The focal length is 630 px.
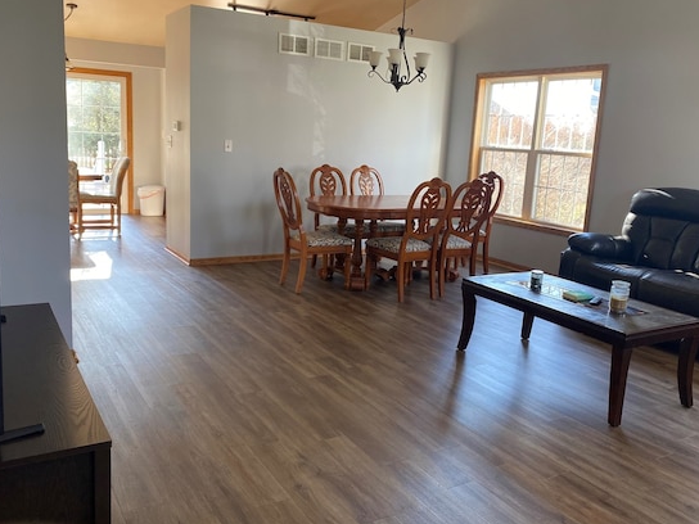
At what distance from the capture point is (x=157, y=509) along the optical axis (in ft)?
7.39

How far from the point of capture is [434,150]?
7579 mm

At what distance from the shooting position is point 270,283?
5.62m

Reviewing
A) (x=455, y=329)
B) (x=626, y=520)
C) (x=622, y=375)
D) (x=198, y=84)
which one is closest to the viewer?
(x=626, y=520)

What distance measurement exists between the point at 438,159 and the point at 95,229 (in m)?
4.27

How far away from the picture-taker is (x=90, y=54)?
28.1 ft

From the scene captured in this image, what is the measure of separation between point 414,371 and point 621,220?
3093mm

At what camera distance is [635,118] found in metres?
5.51

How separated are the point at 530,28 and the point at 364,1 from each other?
206cm

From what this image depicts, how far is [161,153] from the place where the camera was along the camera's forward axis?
31.3ft

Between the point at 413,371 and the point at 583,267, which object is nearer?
the point at 413,371

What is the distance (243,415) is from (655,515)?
70.5 inches

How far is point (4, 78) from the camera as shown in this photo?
309cm

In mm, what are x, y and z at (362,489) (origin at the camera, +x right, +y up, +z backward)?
(52, -881, -2437)

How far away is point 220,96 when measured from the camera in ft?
19.8

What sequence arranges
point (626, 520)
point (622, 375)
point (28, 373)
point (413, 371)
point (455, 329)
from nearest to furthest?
point (28, 373) → point (626, 520) → point (622, 375) → point (413, 371) → point (455, 329)

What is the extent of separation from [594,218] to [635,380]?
253 centimetres

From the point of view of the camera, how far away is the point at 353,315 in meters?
4.76

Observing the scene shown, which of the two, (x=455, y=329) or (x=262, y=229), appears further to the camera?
(x=262, y=229)

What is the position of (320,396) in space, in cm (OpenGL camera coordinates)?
(-15, -70, -327)

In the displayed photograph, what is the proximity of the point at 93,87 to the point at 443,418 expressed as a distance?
7.93m

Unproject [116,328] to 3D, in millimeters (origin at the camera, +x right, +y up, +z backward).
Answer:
(-1538, -436, -4174)

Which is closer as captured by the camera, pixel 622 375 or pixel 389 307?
pixel 622 375
